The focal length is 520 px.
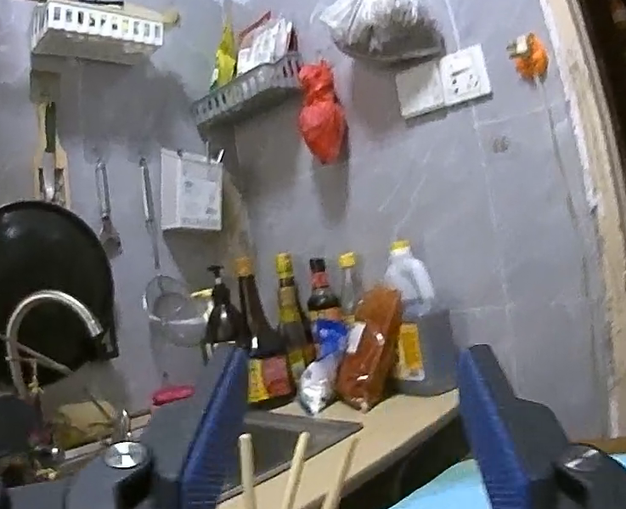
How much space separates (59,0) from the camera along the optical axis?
76.5cm

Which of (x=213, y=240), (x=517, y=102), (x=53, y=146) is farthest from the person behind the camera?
(x=213, y=240)

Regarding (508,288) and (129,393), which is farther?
(129,393)

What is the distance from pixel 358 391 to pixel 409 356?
0.100m

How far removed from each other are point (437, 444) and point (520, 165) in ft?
1.547

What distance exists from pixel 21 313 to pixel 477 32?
0.830 metres

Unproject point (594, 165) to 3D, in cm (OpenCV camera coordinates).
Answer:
(42.1, -12.9, 69.3)

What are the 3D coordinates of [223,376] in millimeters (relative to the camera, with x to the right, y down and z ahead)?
(-20, 27, 113)

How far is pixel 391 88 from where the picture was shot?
0.903m

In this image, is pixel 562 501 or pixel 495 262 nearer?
pixel 562 501

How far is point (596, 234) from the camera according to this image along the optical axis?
0.701 meters

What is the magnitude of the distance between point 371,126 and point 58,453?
2.515 ft

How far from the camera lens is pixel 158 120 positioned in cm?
104.9

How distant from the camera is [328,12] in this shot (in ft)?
2.828

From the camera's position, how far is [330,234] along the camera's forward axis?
1.032m

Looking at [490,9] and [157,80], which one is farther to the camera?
[157,80]

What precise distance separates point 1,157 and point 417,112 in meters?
0.741

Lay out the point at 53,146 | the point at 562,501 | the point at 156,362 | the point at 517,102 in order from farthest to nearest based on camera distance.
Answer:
the point at 156,362 > the point at 53,146 > the point at 517,102 > the point at 562,501

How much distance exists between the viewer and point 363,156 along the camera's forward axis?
0.960 metres

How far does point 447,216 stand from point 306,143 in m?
0.294

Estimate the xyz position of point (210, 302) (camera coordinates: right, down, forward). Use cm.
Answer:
(-21.1, 9.8, 105.7)

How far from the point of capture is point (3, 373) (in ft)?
2.380

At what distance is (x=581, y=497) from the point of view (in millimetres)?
76
